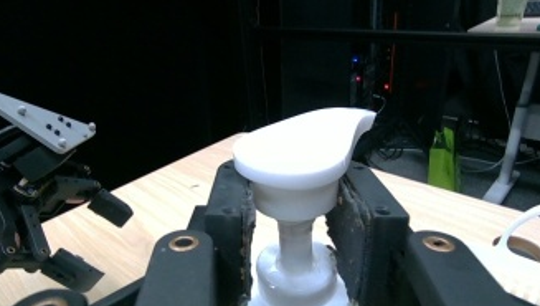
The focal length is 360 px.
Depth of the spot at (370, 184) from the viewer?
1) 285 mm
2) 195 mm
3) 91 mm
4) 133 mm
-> 3)
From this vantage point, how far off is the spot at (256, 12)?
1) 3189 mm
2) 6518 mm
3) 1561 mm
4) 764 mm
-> 3)
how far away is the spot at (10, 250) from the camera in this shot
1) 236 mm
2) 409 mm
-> 1)
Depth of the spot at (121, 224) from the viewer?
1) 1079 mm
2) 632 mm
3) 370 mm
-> 3)
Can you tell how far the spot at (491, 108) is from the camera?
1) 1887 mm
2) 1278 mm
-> 1)
